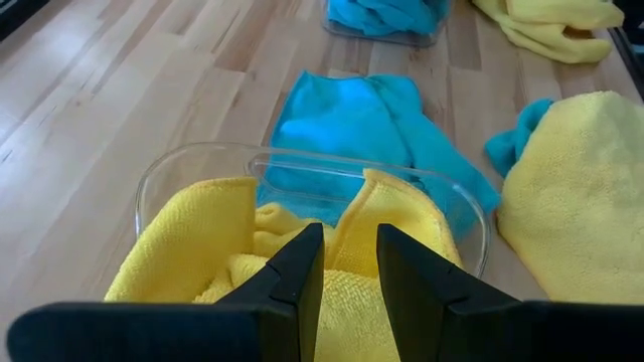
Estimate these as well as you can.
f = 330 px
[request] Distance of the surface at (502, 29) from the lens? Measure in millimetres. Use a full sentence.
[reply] Along the camera's viewing axis, the surface at (502, 29) is 424 millimetres out.
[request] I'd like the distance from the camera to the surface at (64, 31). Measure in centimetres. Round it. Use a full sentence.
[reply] The surface at (64, 31) has a depth from the camera of 37 centimetres.
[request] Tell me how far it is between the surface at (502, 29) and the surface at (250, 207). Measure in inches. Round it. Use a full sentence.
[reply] The estimated distance from the surface at (250, 207) to the surface at (502, 29) is 17 inches.
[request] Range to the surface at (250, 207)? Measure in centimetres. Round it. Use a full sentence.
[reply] Seen from the camera, the surface at (250, 207) lies at a depth of 18 centimetres.
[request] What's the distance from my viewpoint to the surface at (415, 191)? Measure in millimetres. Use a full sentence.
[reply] The z-distance from the camera to the surface at (415, 191) is 170 millimetres.
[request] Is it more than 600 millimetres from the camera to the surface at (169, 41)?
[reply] no
